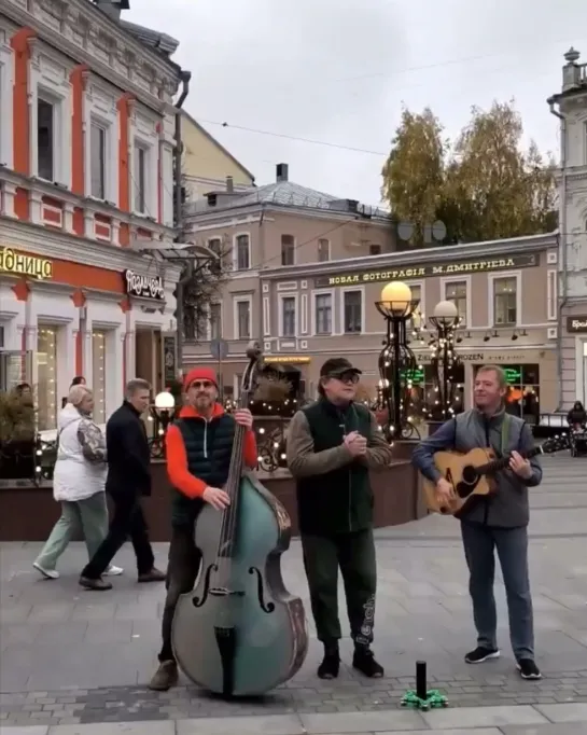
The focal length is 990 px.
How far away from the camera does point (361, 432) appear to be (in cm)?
557

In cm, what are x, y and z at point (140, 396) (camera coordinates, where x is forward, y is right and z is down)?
(798, -123, 23)

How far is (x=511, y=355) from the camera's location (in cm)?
3431

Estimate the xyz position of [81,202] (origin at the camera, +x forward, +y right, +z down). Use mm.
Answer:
(16609, -3564, -2777)

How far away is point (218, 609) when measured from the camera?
4941mm

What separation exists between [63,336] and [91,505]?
8865 millimetres

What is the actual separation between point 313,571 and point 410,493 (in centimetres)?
597

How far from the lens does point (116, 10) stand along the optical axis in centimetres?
2083

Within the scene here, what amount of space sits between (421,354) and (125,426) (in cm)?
2937

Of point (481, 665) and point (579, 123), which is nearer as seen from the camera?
point (481, 665)

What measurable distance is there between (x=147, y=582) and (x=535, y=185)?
113ft

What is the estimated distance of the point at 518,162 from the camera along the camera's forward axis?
39219mm

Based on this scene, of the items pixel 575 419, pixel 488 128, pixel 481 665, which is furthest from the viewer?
pixel 488 128

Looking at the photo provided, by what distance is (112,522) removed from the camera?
7746mm

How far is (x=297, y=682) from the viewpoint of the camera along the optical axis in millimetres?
5473

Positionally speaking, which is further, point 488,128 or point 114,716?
point 488,128

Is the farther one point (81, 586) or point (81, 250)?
point (81, 250)

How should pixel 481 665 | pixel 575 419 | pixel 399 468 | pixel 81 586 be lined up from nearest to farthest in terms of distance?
pixel 481 665 < pixel 81 586 < pixel 399 468 < pixel 575 419

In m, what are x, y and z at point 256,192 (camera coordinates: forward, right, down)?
(45.00, -1.67, -7.96)

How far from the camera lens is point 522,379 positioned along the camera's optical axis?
111 ft

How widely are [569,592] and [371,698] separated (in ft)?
10.1

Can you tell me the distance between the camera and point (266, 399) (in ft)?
64.1

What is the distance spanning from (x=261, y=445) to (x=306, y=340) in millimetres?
29083
